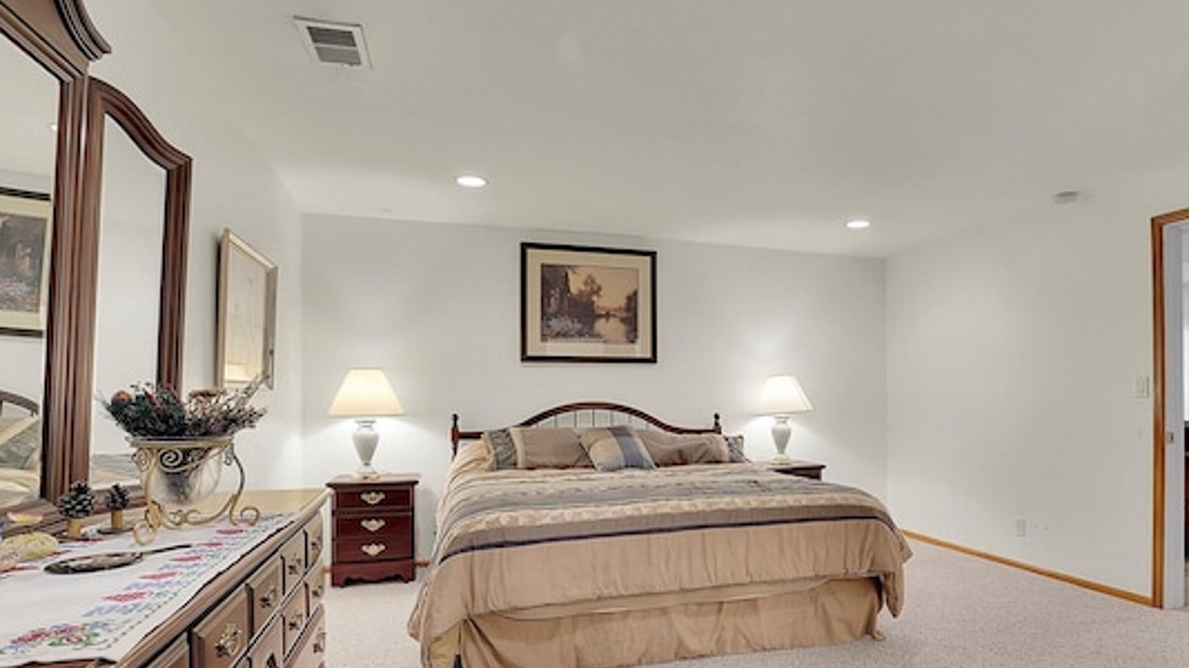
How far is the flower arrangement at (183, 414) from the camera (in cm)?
153.4
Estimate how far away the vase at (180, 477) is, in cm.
153.1
